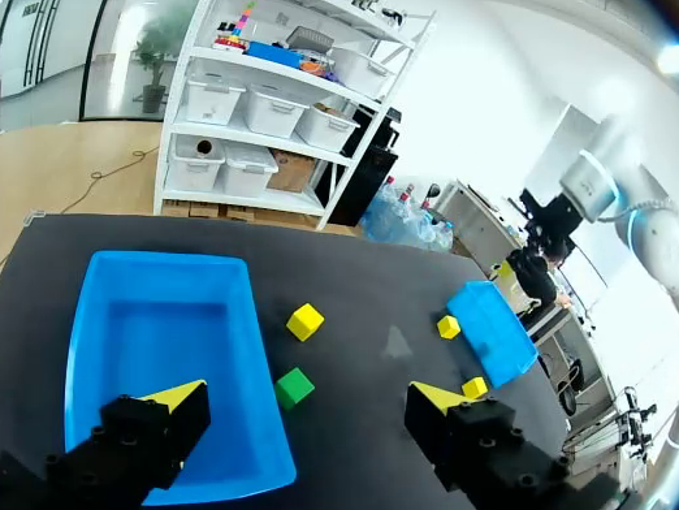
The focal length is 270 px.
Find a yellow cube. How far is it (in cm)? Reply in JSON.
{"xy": [307, 319], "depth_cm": 33.0}
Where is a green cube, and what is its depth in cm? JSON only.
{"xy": [292, 387], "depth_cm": 26.8}
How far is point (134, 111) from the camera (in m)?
1.955
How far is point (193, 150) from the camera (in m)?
1.241
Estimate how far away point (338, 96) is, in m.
1.601
